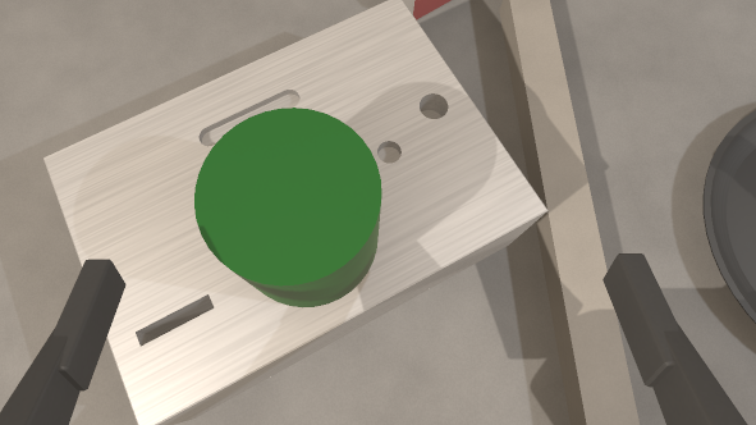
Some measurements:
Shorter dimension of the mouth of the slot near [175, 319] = 0.5 cm
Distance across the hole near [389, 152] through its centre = 0.9 cm
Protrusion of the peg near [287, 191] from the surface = 4.6 cm
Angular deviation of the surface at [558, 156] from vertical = 90 degrees
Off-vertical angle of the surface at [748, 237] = 90 degrees
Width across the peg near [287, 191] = 4.9 cm
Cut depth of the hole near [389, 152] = 0.5 cm
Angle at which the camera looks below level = 73 degrees
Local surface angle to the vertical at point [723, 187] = 68 degrees
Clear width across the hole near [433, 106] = 1.1 cm
